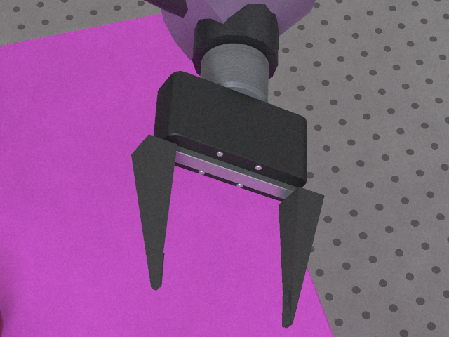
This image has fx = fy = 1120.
In this photo, of the point at 273,243 and the point at 273,78, the more distant one is the point at 273,78.
The point at 88,254 is at a depth of 42.1 inches.
The point at 255,249 is at a depth of 42.4 inches.
The scene depth at the point at 447,64 is 83.6 inches.
The point at 384,76 lies at roughly 82.8 inches from the camera.
Seen from the camera, the point at 295,18 lies at a depth of 37.9 inches.
